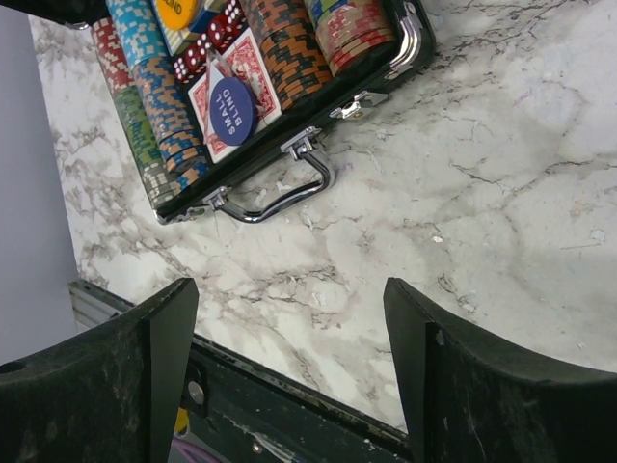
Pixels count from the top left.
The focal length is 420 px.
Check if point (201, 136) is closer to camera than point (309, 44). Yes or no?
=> No.
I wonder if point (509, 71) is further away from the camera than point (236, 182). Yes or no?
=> No.
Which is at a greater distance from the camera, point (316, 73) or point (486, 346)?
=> Point (316, 73).
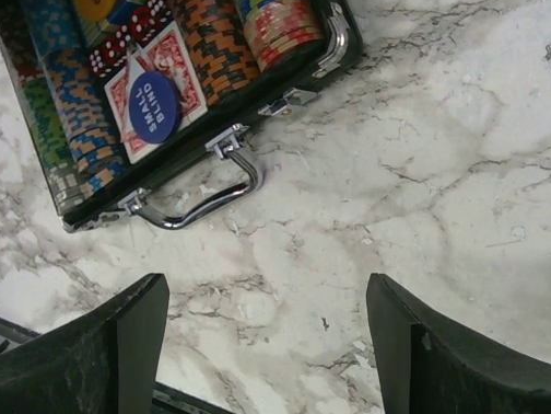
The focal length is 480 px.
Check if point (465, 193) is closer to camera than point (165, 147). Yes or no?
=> Yes.
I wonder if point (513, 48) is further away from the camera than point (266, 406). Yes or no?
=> No.
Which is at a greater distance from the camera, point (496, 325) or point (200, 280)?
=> Point (200, 280).
